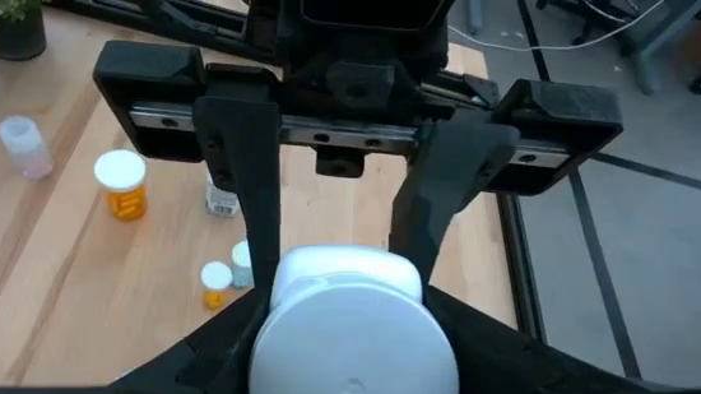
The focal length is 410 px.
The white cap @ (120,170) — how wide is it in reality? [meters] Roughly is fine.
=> Roughly 0.05 meters.
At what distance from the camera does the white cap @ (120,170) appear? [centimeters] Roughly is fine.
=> I'd estimate 38 centimeters.
